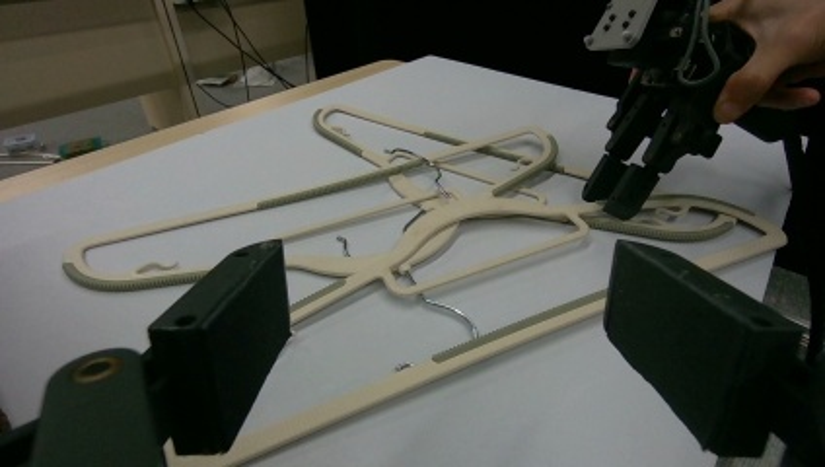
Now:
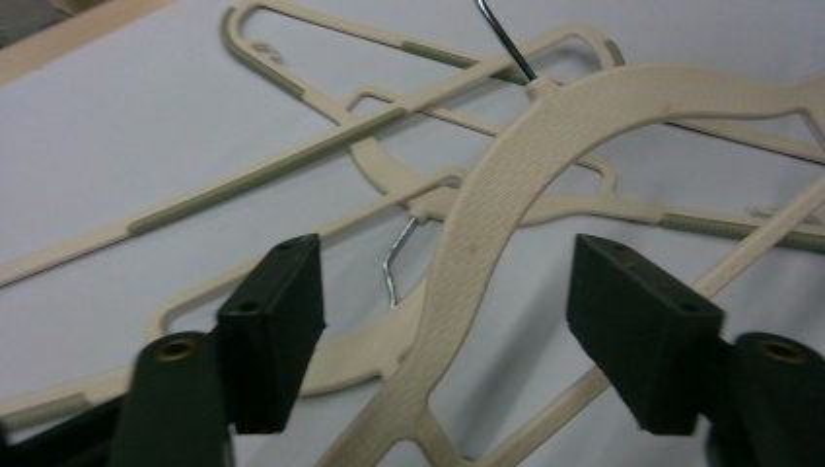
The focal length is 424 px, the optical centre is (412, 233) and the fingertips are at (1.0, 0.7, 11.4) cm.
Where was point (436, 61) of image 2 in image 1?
[442, 142]
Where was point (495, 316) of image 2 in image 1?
[453, 254]
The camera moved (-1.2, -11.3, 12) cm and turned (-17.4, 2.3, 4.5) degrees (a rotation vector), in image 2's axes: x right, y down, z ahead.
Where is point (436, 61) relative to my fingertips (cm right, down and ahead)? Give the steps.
In image 1: (442, 142)
Lens distortion: small
With the camera's turn undone = (442, 142) rotated by (17.4, -2.3, -4.5) degrees = (414, -8)
Shift in y = -8 - 61 = -69 px
Pixels from centre = -8 - 233 = -241 px
Depth = (focal length * move down - pixels from centre * move ahead) / shift = (424 * (-11.3) - (-241) * 12) / (-69) = (-4791.2 - (-2892)) / (-69) = -1899.2 / (-69) = 27.5 cm
Right of the camera ~ 1.6 cm
Down from the camera ~ -11.3 cm
From the fingertips = (right, down, depth) - fingertips = (1.6, -11.3, 27.5) - (1.0, 0.7, 11.4) = (0.6, -12.0, 16.1) cm
Would closing now pinch that exact spot? no
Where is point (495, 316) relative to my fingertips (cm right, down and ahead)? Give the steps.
In image 1: (453, 254)
Lens distortion: small
With the camera's turn undone = (453, 254) rotated by (17.4, -2.3, -4.5) degrees = (433, 120)
Shift in y = 120 - 316 = -196 px
Pixels from centre = 120 - 233 = -113 px
Depth = (focal length * move down - pixels from centre * move ahead) / shift = (424 * (-11.3) - (-113) * 12) / (-196) = (-4791.2 - (-1356)) / (-196) = -3435.2 / (-196) = 17.5 cm
Right of the camera = (x - centre x) * depth / focal length = (495 - 412) * 17.5 / 424 = 3.4 cm
Down from the camera = (y - centre y) * depth / focal length = (316 - 233) * 17.5 / 424 = 3.4 cm
From the fingertips = (right, down, depth) - fingertips = (3.4, 3.4, 17.5) - (1.0, 0.7, 11.4) = (2.4, 2.7, 6.1) cm
Would closing now pinch that exact spot? no
